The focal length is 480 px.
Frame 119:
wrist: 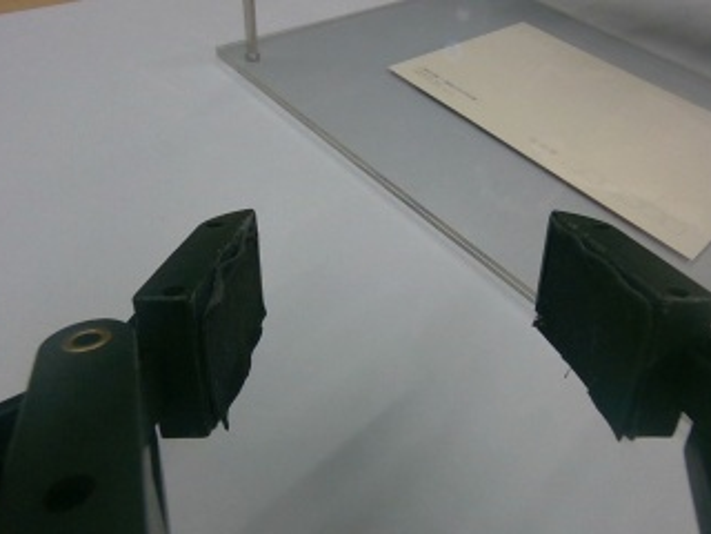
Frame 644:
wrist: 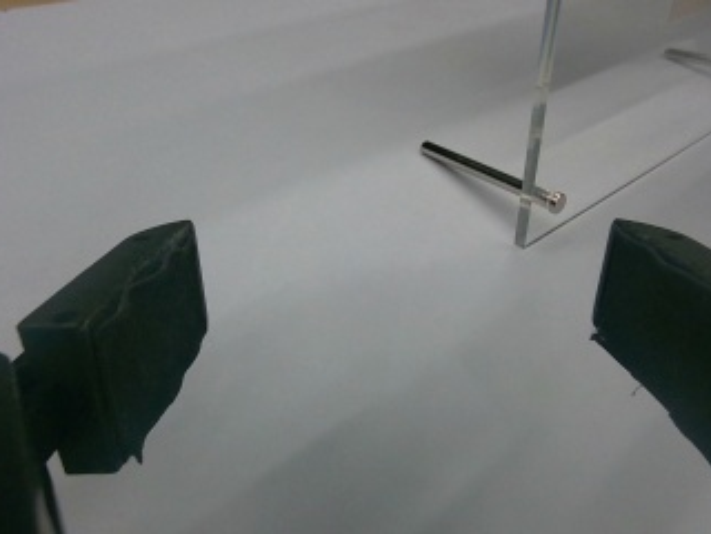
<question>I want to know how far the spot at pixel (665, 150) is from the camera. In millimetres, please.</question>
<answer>Its depth is about 231 mm.</answer>
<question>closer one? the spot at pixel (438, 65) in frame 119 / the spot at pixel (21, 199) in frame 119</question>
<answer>That would be the spot at pixel (21, 199) in frame 119.</answer>
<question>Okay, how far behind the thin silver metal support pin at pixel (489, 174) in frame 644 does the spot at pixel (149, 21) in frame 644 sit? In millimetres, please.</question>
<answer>The spot at pixel (149, 21) in frame 644 sits 101 mm further back.</answer>
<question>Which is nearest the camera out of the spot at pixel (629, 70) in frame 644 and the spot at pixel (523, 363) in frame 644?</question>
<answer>The closer one is the spot at pixel (523, 363) in frame 644.</answer>
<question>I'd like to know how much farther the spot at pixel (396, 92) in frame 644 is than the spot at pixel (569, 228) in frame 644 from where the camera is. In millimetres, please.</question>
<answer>Something like 69 mm.</answer>
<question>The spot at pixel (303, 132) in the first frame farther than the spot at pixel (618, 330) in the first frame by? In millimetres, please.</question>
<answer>Just about 154 mm.</answer>
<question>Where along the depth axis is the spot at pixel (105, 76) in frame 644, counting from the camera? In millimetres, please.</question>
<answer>247 mm from the camera.</answer>
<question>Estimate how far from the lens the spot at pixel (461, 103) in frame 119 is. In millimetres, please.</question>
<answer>Approximately 262 mm.</answer>
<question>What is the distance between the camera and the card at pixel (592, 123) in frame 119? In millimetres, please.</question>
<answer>Depth: 258 mm.</answer>
